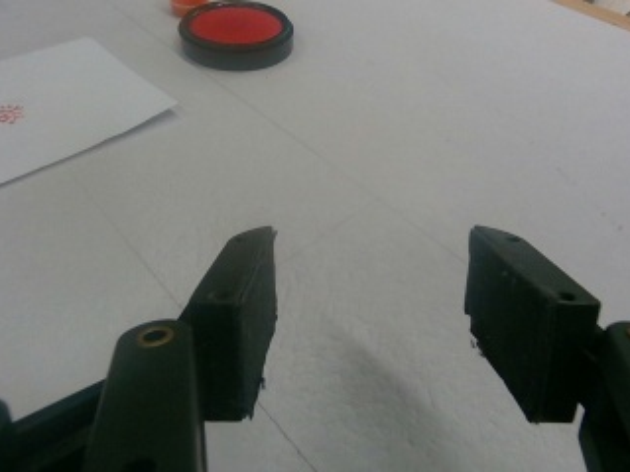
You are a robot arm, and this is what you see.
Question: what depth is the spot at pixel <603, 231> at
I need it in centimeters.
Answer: 17.8 cm

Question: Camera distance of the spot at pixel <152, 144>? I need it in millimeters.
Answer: 202 mm

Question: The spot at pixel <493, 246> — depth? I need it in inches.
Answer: 3.4 in

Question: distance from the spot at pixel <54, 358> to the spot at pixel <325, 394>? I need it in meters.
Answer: 0.083 m

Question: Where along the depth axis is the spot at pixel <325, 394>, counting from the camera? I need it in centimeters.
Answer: 12.9 cm

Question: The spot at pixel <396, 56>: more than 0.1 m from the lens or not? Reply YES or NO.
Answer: YES

